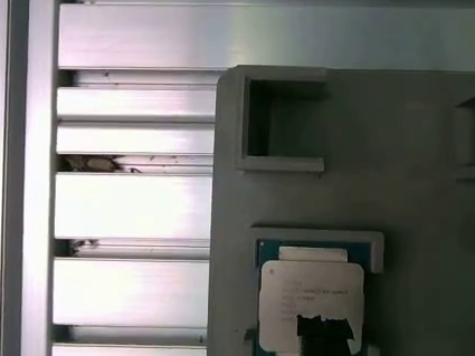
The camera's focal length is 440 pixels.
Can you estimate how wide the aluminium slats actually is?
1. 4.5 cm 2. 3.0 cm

2. 3.0 cm

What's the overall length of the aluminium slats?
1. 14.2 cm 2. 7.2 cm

2. 7.2 cm

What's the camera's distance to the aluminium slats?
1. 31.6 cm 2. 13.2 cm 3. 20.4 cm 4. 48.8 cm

3. 20.4 cm

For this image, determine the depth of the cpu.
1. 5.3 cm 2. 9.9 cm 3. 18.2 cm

3. 18.2 cm

